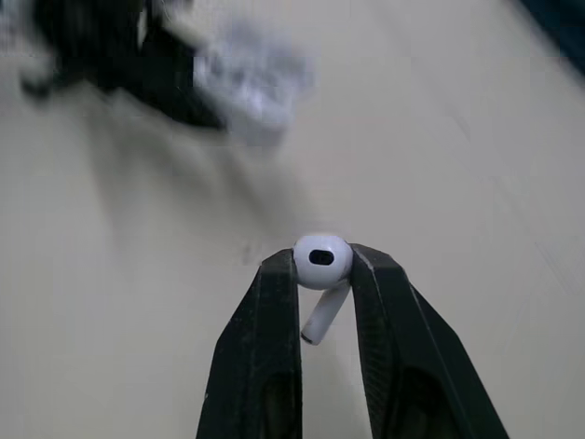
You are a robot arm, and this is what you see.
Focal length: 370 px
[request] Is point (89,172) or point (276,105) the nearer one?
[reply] point (276,105)
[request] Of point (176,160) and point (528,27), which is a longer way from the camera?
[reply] point (528,27)
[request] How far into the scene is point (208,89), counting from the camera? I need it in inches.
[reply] 5.8
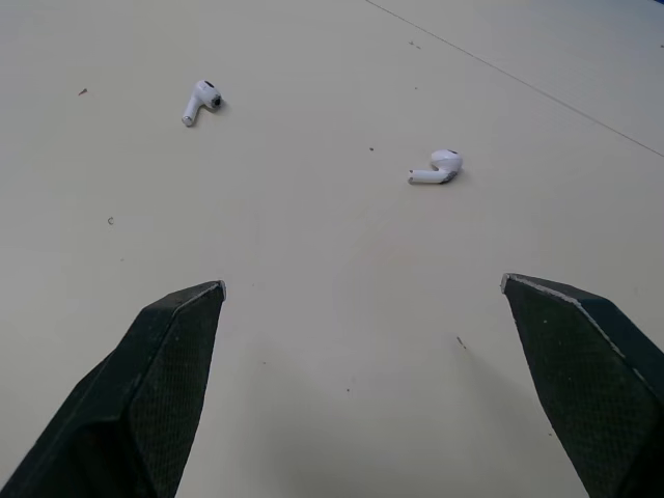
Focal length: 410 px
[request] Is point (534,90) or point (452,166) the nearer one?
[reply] point (452,166)
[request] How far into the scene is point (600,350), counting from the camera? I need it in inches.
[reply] 2.6
